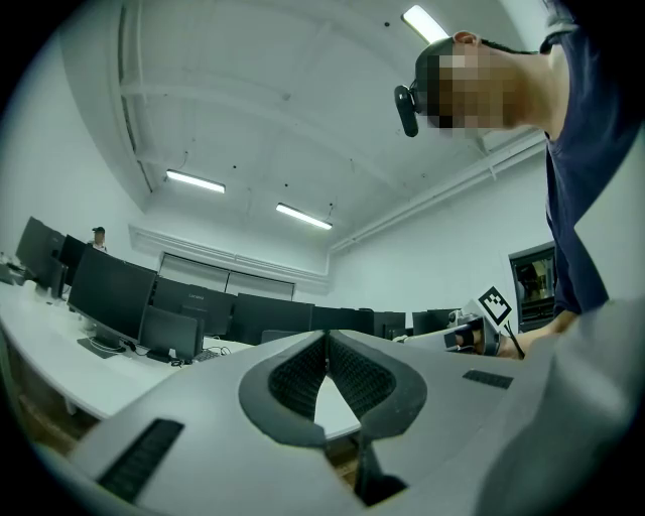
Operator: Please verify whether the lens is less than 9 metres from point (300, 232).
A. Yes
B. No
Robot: A.
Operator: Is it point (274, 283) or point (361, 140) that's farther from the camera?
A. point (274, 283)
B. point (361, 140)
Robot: A.
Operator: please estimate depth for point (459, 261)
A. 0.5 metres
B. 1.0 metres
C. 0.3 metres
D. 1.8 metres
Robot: D.
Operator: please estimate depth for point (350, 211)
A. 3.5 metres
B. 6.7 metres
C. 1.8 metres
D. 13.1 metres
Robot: A.
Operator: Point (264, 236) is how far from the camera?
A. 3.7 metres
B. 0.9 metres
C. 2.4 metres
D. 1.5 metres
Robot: A.
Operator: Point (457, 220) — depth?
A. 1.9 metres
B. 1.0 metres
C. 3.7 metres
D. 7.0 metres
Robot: A.
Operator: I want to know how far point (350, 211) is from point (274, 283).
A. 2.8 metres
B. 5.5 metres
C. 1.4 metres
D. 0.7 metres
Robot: A.
